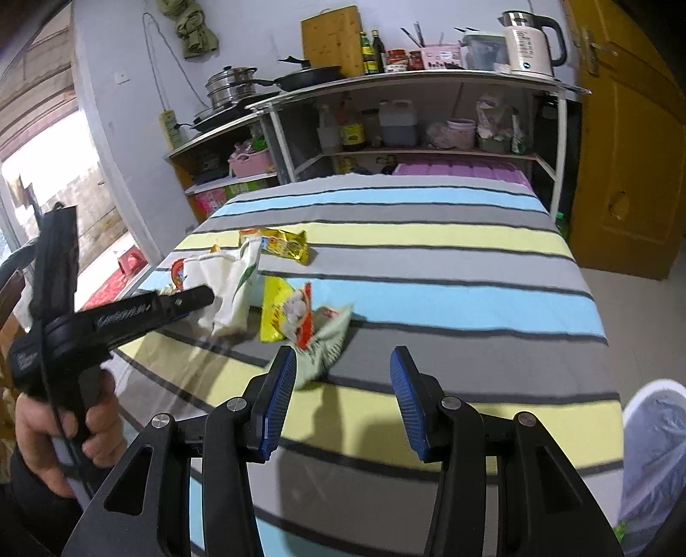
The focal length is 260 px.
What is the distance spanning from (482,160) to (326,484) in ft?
3.998

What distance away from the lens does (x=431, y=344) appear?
0.177 m

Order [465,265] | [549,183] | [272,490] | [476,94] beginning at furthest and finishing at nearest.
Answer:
[476,94] > [549,183] > [465,265] > [272,490]

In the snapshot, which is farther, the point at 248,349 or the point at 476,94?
the point at 476,94

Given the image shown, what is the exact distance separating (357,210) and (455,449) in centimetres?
32.9

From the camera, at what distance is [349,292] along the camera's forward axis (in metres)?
0.236

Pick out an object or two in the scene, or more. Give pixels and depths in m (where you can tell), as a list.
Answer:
- pale green wrapper (325, 342): 0.182 m
- white trash bin (655, 449)

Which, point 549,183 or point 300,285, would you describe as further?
point 549,183

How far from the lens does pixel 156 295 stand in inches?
5.42

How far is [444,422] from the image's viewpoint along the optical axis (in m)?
0.071

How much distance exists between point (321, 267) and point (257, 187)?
1.068 metres

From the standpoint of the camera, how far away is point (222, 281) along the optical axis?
0.213 m

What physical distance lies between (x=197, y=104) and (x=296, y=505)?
1.820 metres

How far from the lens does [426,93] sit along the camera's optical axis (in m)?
0.909

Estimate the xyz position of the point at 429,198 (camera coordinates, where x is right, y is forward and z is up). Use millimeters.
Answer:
(123, 337, 125)

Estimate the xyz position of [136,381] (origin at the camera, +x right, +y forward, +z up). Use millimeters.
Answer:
(-211, 198, -97)

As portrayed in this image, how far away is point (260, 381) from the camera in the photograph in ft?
0.303

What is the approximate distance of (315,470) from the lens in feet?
0.420
